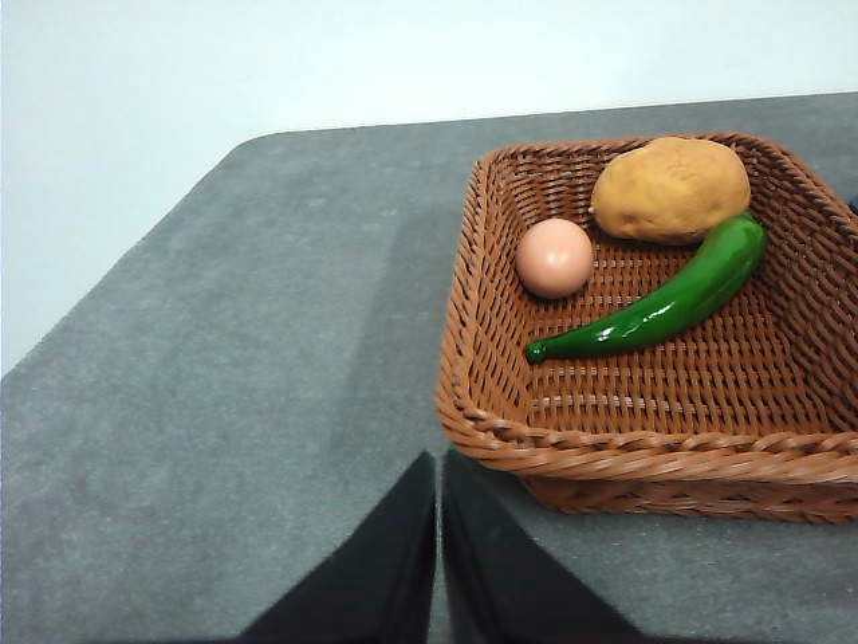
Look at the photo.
If rows were numbered upward starting from the bottom edge, which of the potato near [670, 188] or the green pepper near [657, 303] would be in a lower-numbered row?

The green pepper.

If the camera swivels sideways, in which direction, left or right, is the potato near [670, 188] lost before it is ever centred?

Left.

If the wrist turned the camera away from the green pepper near [657, 303], would it be turning left or right?

Left.

